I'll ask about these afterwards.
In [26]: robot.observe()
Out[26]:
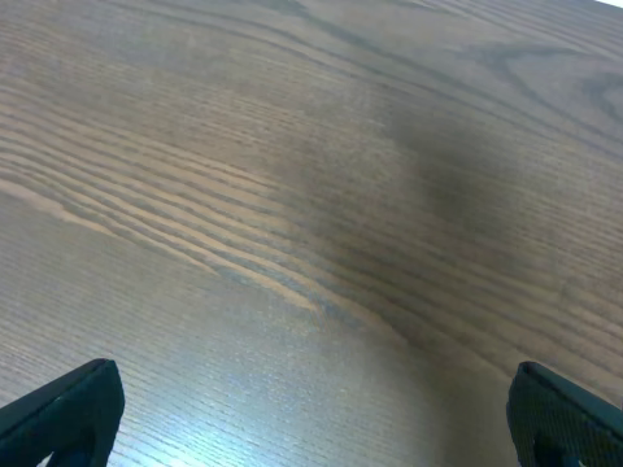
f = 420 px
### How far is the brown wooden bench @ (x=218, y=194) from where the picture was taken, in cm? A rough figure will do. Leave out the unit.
31

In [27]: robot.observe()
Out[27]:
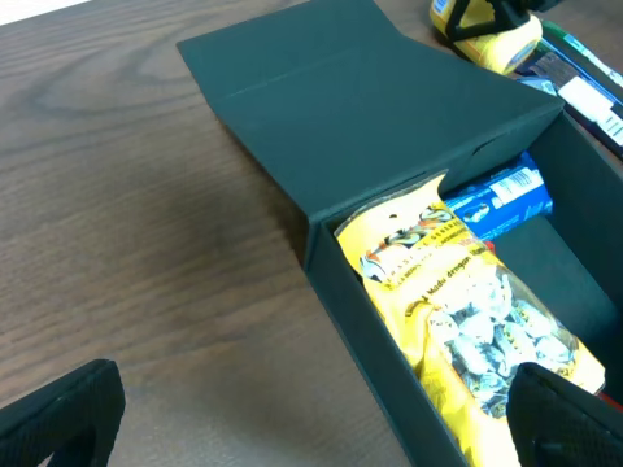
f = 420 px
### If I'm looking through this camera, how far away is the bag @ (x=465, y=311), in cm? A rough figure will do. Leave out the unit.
23

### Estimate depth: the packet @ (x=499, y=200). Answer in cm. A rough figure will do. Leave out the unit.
30

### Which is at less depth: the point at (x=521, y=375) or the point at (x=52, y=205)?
point at (x=521, y=375)

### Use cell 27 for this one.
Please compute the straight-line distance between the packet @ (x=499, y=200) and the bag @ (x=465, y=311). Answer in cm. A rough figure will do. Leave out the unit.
11

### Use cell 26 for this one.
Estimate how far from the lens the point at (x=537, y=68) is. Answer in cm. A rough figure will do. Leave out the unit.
36

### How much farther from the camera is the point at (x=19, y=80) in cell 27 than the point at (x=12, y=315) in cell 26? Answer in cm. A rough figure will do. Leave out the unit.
8

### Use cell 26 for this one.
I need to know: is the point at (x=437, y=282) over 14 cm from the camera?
Yes.

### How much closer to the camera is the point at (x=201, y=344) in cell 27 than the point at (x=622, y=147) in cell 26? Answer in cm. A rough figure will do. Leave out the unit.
5

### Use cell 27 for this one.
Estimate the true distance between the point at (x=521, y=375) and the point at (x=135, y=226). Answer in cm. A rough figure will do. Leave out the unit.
29

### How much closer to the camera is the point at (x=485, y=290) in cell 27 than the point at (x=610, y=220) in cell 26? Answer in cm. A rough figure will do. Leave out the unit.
7

